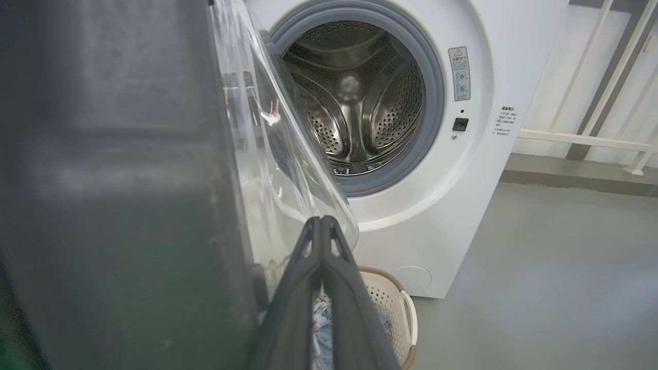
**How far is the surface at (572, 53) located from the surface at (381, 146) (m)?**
It's about 1.049 metres.

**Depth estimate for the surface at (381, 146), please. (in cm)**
About 82.3 centimetres from the camera.

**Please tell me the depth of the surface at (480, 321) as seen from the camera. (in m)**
About 0.604 metres from the camera.

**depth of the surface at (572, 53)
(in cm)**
Looks like 106.8 centimetres.

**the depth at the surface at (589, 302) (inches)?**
The depth is 25.8 inches.

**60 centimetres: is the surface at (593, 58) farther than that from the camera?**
yes

